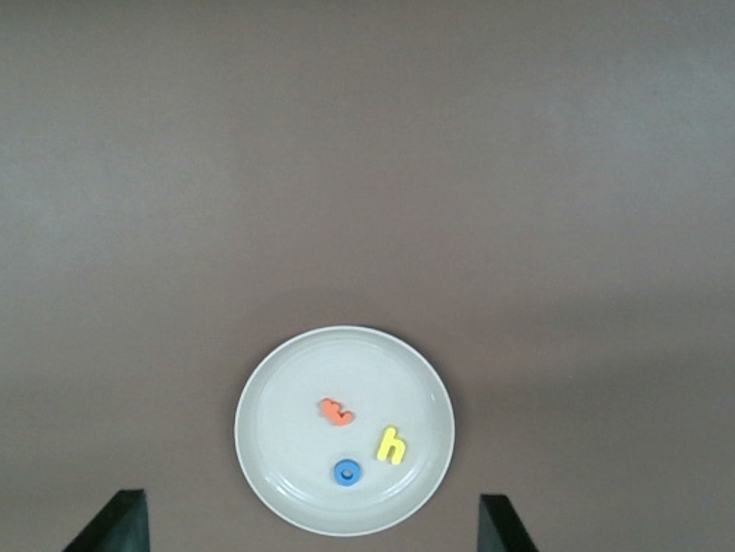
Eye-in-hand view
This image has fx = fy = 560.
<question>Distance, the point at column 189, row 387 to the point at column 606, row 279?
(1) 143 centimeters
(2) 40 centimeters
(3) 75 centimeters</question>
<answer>2</answer>
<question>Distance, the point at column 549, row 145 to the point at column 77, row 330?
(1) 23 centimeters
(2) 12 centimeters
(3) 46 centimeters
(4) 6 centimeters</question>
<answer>3</answer>
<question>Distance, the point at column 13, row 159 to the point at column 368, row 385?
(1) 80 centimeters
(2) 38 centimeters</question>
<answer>2</answer>
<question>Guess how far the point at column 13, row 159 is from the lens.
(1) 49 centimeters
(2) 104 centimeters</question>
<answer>1</answer>
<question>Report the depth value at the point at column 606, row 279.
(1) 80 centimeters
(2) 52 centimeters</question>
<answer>2</answer>
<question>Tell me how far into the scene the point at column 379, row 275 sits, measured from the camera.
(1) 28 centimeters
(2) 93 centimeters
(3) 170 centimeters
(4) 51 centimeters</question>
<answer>4</answer>
